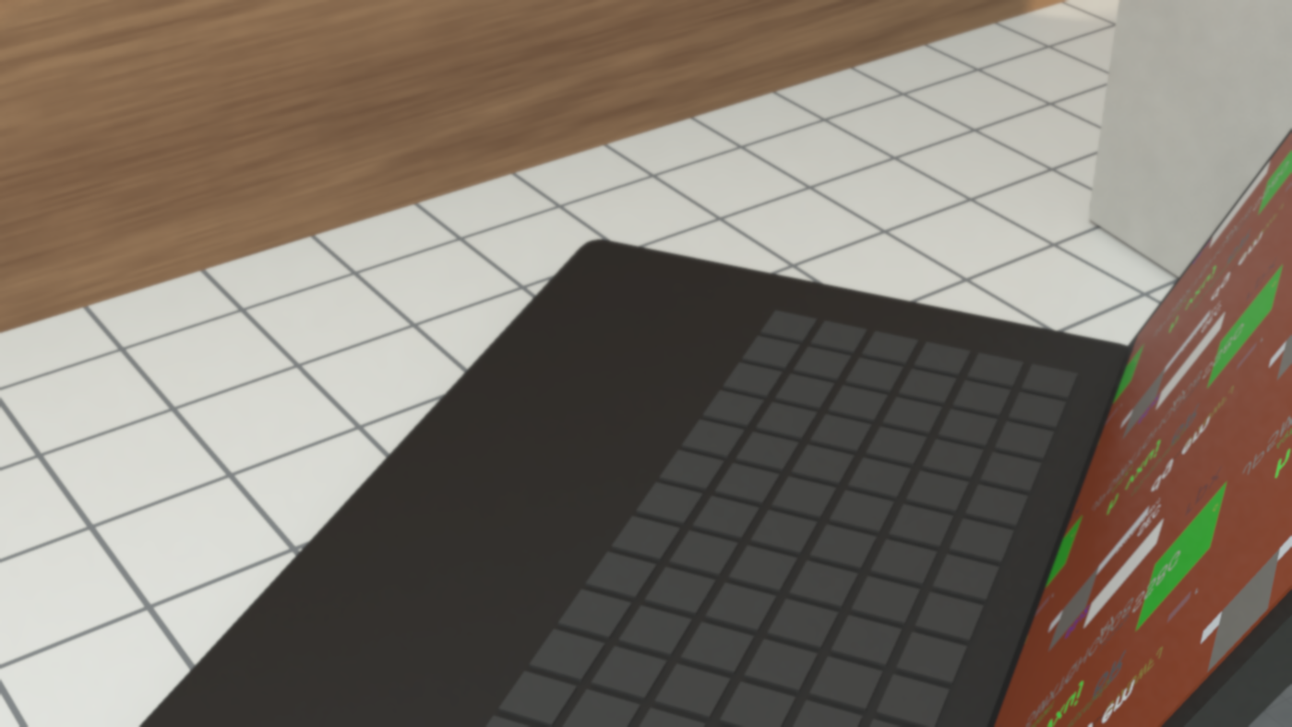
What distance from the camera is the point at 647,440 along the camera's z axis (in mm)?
600

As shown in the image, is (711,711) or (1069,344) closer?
(711,711)

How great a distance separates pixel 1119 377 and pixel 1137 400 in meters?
0.07

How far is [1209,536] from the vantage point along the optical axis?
0.38 m

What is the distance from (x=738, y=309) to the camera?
0.67 m

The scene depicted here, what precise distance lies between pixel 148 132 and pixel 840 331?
0.27 m

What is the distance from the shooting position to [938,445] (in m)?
0.59

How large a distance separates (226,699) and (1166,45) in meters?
0.42

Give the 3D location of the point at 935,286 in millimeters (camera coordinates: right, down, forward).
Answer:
(113, -30, 711)

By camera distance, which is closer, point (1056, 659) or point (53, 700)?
point (1056, 659)

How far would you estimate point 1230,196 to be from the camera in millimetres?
674

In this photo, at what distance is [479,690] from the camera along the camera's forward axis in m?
0.50

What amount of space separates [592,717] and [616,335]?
19.6 centimetres

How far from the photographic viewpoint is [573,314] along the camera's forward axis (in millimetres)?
668

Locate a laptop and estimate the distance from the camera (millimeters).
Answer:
(809, 516), 565 millimeters

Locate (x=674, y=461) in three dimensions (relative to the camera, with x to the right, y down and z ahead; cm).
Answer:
(0.9, 3.2, 58.8)

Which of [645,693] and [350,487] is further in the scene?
[350,487]

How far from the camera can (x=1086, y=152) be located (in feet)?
2.65
